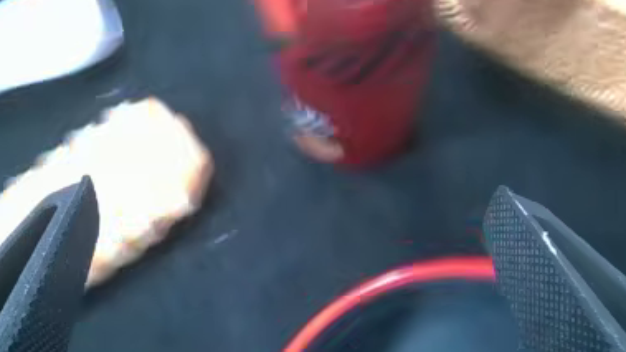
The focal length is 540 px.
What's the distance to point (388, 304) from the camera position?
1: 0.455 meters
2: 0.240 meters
2

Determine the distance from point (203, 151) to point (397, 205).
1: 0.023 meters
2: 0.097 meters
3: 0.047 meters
2

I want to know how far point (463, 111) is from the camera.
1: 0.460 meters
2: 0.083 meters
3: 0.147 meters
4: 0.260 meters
4

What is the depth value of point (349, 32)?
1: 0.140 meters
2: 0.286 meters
1

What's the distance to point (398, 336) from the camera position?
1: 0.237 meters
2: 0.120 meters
1

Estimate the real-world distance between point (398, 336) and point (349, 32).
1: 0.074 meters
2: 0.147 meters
2

